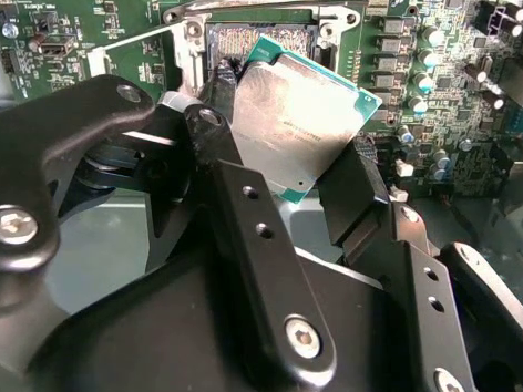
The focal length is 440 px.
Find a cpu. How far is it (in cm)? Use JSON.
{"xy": [297, 122], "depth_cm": 14.0}
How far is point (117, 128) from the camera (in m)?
0.099
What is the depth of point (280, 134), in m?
0.141
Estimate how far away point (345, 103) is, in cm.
14.0
